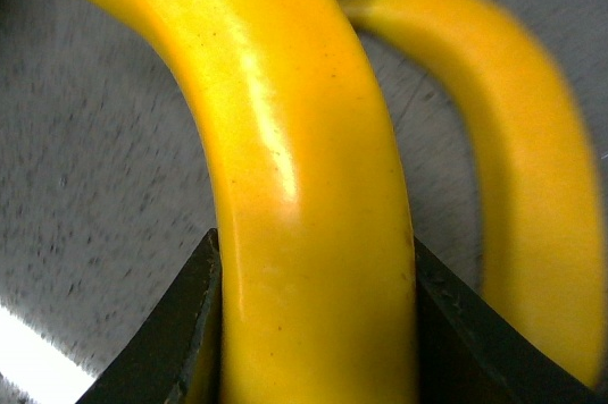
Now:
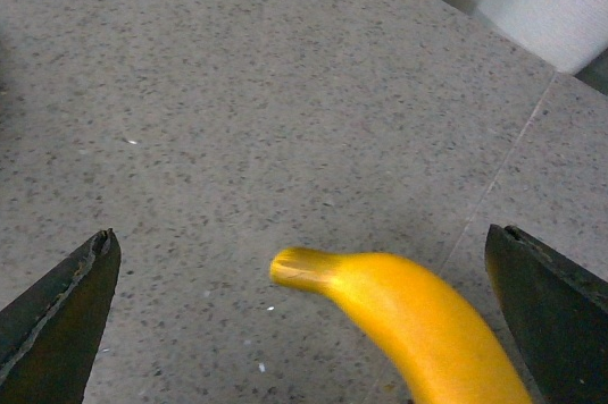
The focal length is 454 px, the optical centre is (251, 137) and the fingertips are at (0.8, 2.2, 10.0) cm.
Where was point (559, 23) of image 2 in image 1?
out of view
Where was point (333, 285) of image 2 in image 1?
[374, 12]
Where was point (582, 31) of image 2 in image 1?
out of view
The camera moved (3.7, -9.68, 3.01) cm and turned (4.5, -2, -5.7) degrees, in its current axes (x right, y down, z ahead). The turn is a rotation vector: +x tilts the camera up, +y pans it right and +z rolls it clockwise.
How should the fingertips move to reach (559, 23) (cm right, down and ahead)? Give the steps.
In image 1: out of view, so can't triangulate
Depth by eye ≈ 26.1 cm
Right of the camera ≈ 17.9 cm
Down from the camera ≈ -6.7 cm
From the fingertips = (right, down, depth) − fingertips = (17.9, -6.7, 26.1) − (0.8, 2.2, 10.0) = (17.1, -8.9, 16.1) cm
Is that point where the fingertips would close? no
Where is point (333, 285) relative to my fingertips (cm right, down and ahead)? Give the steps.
In image 1: (374, 12)
Lens distortion: small
With the camera's turn undone = (374, 12) rotated by (-4.5, 2, 5.7) degrees = (399, 62)
Disparity in y = 62 − 285 = -223 px
Pixels from centre = 62 − 137 = -75 px
Depth = (focal length × move down − pixels from centre × move ahead) / disparity = (454 × (-9.68) − (-75) × 3.01) / (-223) = (-4394.72 − (-225.75)) / (-223) = -4168.97 / (-223) = 18.7 cm
Right of the camera = (x − centre x) × depth / focal length = (333 − 251) × 18.7 / 454 = 3.4 cm
Down from the camera = (y − centre y) × depth / focal length = (285 − 137) × 18.7 / 454 = 6.1 cm
From the fingertips = (right, down, depth) − fingertips = (3.4, 6.1, 18.7) − (0.8, 2.2, 10.0) = (2.6, 3.9, 8.7) cm
Is that point where the fingertips would close? no
